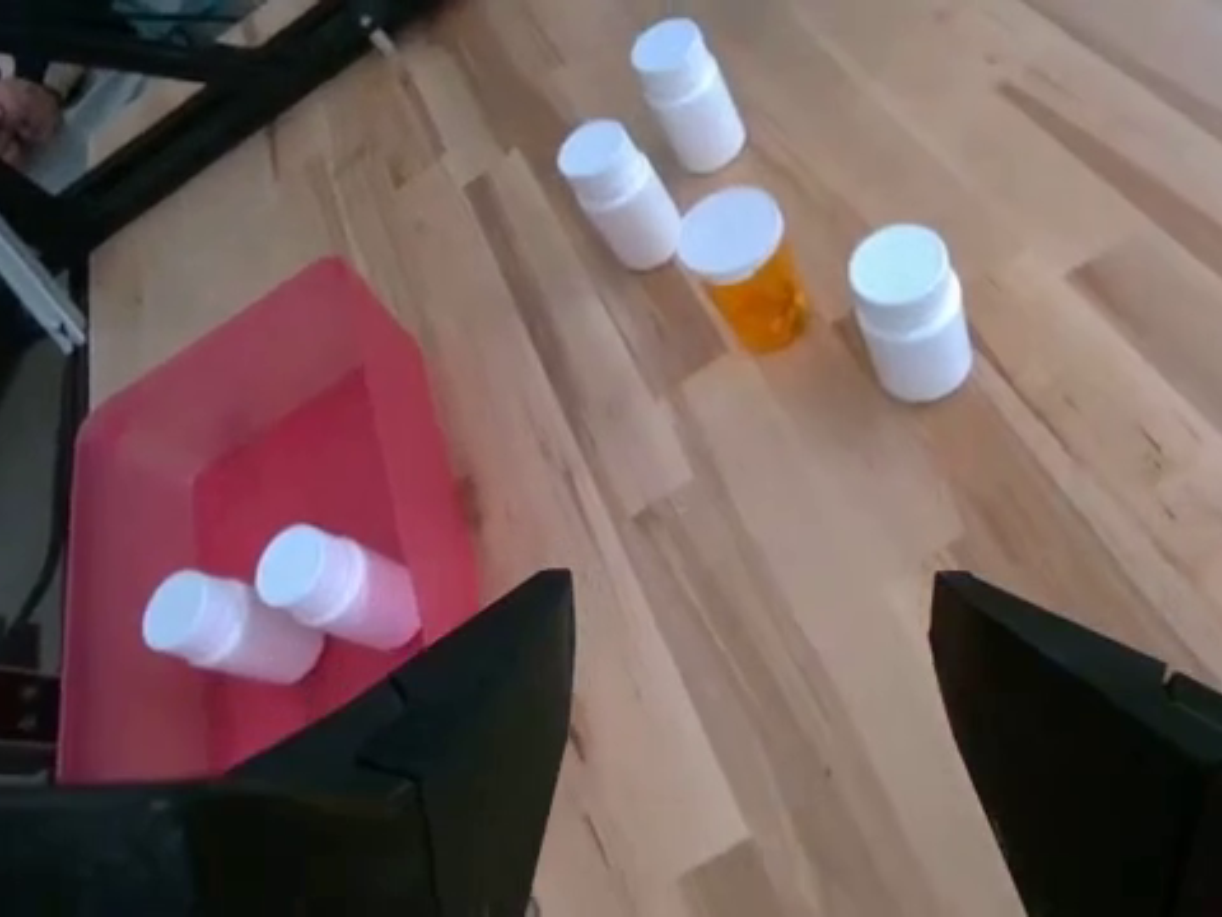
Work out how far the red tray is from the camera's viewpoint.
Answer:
Approx. 49.6 cm
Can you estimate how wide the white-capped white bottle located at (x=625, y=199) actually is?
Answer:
Approx. 3.8 cm
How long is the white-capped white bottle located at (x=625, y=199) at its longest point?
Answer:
Approx. 7.7 cm
